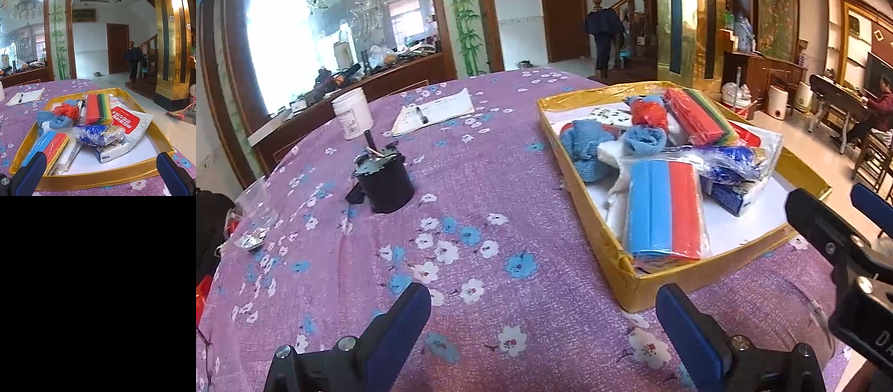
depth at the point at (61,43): 141.7 centimeters
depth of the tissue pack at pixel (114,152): 19.3 centimeters
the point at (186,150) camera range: 111.4 centimeters
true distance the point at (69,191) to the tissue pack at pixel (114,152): 9.0 centimeters
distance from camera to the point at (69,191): 14.8 centimeters
